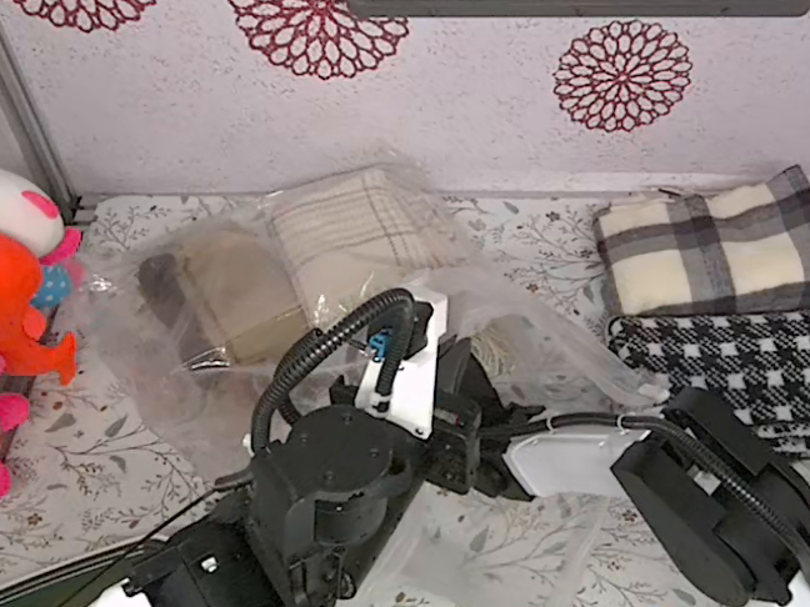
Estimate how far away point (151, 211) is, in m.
1.228
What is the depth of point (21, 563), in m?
0.919
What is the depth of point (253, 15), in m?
1.070
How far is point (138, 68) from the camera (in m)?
1.118
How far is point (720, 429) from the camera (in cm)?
65.0
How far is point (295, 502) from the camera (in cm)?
46.9
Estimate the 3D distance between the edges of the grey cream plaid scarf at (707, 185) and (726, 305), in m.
0.176
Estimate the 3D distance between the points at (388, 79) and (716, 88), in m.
0.409
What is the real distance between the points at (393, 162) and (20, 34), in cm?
46.6
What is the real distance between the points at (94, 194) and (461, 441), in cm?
86.9
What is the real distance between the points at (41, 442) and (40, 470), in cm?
3.8
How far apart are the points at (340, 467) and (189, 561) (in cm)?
10.8
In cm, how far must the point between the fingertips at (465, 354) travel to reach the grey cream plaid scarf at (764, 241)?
55.7
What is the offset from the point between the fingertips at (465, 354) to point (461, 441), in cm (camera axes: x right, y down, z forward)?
-0.2, 4.7, -10.2
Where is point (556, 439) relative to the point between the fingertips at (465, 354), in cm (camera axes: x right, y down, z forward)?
7.4, 7.4, 7.0
